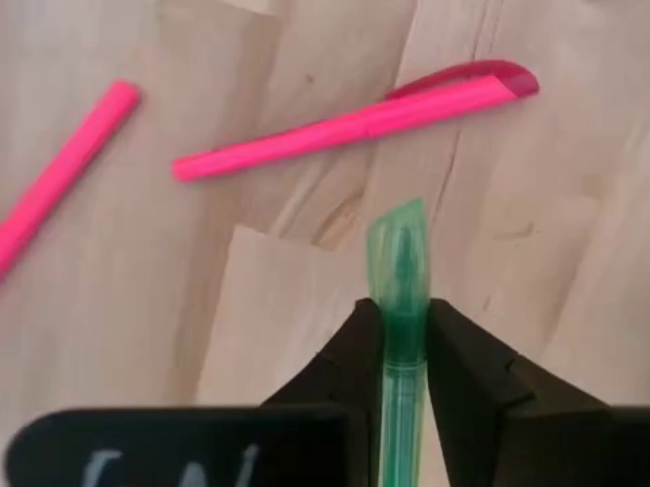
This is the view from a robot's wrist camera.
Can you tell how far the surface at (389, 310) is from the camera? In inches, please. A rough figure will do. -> 4in
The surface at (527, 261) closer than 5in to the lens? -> no
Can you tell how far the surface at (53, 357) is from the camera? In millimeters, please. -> 196mm
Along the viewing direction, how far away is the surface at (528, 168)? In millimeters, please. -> 160mm
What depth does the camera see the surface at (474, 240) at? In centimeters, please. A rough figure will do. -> 17cm
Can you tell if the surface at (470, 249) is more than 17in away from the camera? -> no
